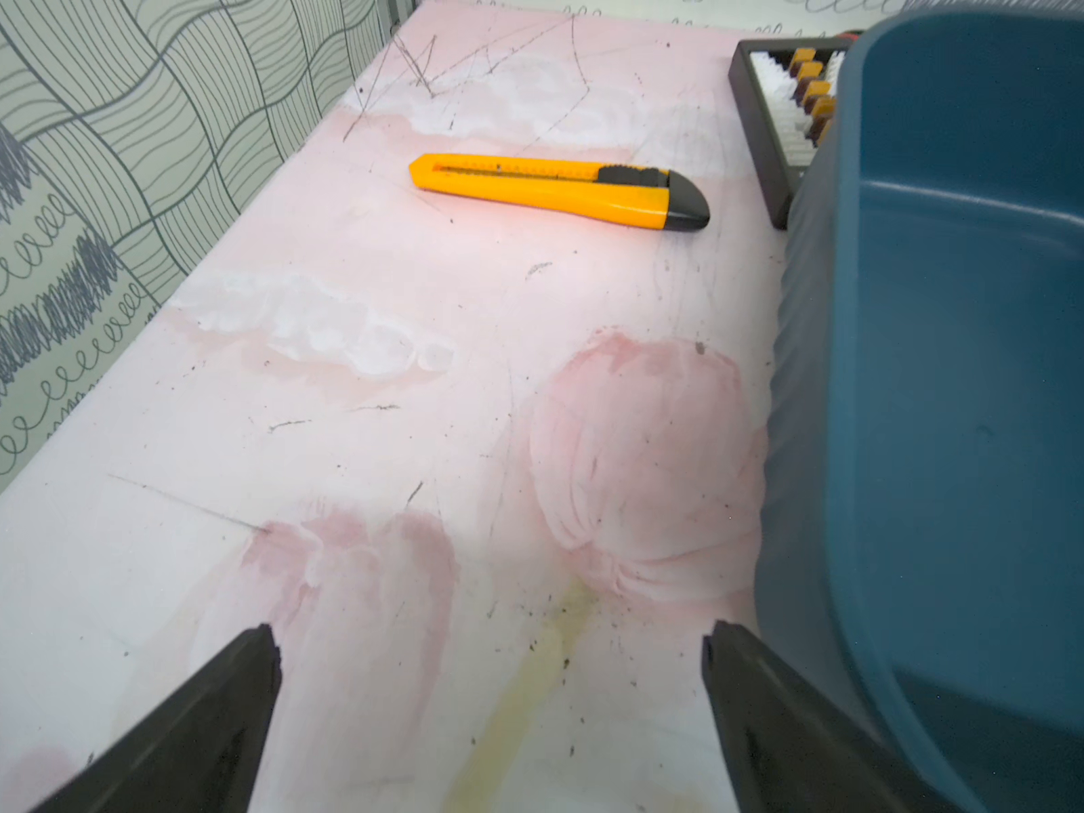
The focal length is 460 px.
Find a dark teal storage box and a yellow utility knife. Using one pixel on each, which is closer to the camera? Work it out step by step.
Dark teal storage box: at (955, 577), depth ≈ 13.9 cm
Yellow utility knife: at (634, 196), depth ≈ 22.6 cm
Compare the depths: 13.9 < 22.6
Answer: dark teal storage box
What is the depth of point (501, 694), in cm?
14.0
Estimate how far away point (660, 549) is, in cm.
15.8
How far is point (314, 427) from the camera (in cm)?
19.2
